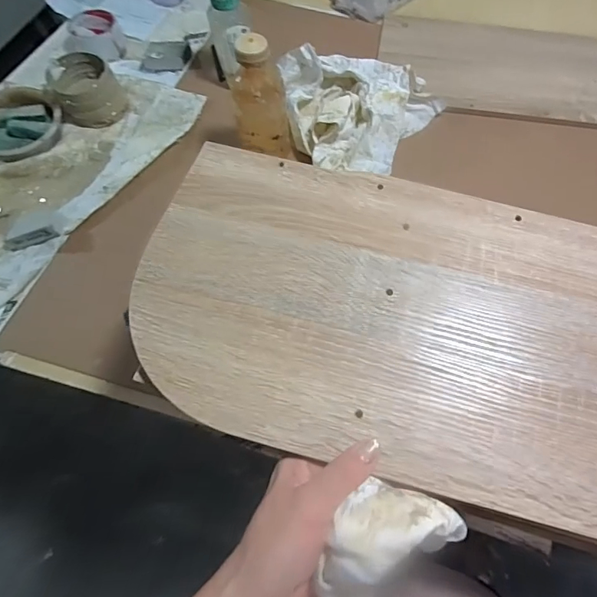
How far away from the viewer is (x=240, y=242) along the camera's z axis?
38.7 centimetres

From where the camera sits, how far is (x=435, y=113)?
0.69 meters

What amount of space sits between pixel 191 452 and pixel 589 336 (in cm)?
144.4

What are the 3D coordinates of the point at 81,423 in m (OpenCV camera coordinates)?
(-0.626, 0.355, 1.544)

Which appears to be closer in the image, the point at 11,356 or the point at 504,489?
the point at 504,489

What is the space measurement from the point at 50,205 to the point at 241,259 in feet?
1.59

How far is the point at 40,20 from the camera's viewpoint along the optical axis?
1775 millimetres

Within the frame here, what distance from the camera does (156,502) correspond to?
5.105 ft

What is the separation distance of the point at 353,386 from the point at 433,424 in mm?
62

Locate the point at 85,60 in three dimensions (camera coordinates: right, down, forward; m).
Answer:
(-0.343, -0.398, 0.764)

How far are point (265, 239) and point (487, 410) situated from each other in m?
0.22

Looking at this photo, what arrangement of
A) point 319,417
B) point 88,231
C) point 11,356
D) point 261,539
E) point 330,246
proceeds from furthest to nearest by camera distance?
1. point 88,231
2. point 11,356
3. point 330,246
4. point 319,417
5. point 261,539

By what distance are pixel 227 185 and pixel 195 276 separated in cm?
9.4

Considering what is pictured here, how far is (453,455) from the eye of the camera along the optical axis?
0.31m

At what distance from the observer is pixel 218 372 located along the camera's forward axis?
0.35 meters

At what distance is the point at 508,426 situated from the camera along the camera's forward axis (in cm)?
31.1

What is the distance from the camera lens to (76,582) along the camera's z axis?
1.48 meters

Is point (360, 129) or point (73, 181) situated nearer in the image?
point (360, 129)

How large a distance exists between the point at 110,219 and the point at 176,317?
0.39 meters

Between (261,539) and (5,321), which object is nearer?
(261,539)

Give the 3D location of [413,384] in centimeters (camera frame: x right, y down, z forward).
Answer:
(8.6, 6.1, 32.7)

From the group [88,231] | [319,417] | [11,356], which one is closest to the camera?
[319,417]

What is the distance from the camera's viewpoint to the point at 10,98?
0.77m
